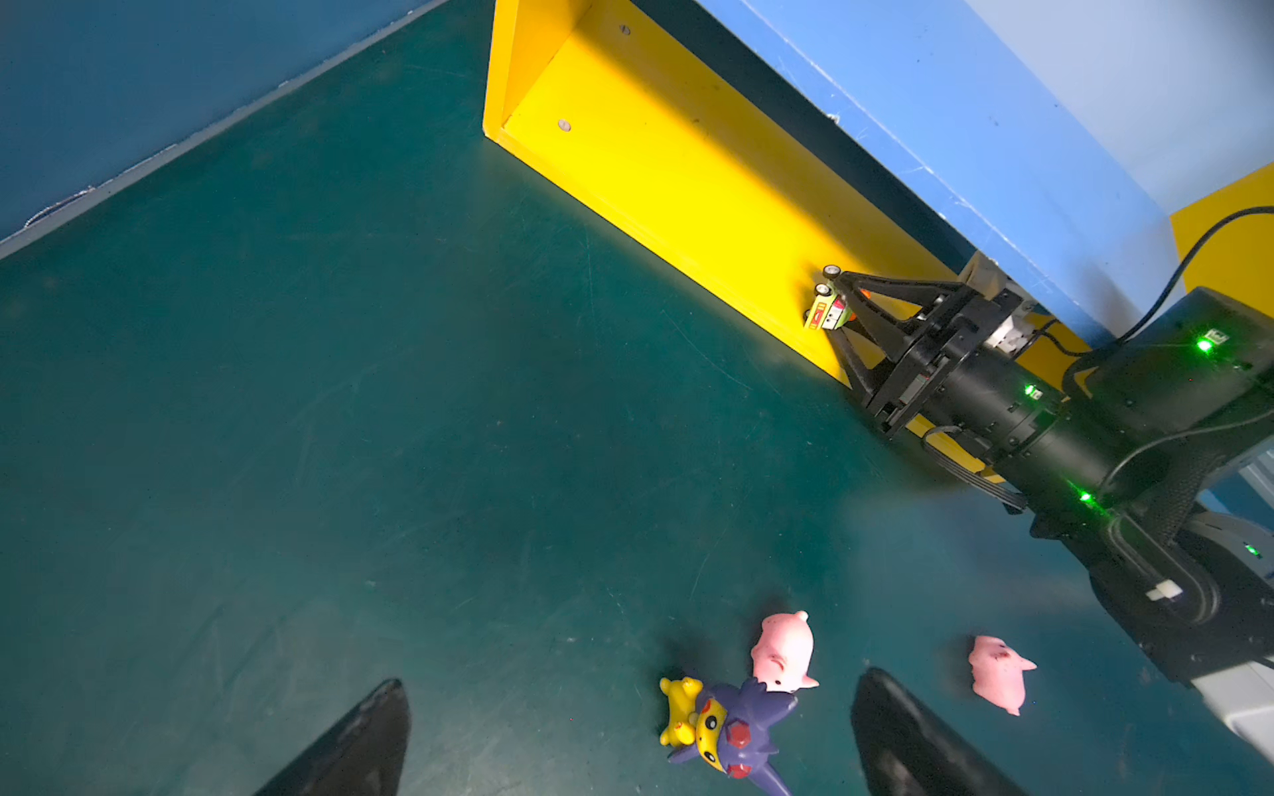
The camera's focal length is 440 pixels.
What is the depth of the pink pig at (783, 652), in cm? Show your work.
Physical span ≈ 3.5 cm
Opposite edges: (751, 656), (812, 649)
Span in the image = √((812 − 751)² + (656 − 649)²) = 61 px
Depth = focal length × physical span ÷ span in the image = 440 × 3.5 ÷ 61 = 25.2 cm
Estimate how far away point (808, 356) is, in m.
0.352
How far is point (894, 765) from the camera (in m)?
0.077
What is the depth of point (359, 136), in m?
0.257
